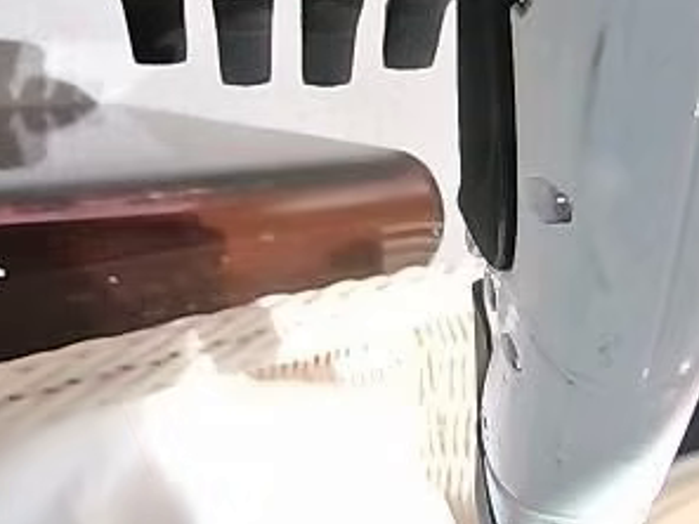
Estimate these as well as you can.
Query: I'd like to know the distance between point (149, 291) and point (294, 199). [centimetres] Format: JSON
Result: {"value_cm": 6.0}
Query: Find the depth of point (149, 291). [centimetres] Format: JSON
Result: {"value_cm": 23.1}
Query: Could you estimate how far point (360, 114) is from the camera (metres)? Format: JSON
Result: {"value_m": 0.682}
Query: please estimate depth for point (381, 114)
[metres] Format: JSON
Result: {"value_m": 0.696}
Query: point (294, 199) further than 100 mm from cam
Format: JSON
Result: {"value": true}
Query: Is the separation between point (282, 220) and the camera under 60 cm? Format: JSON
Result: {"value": true}
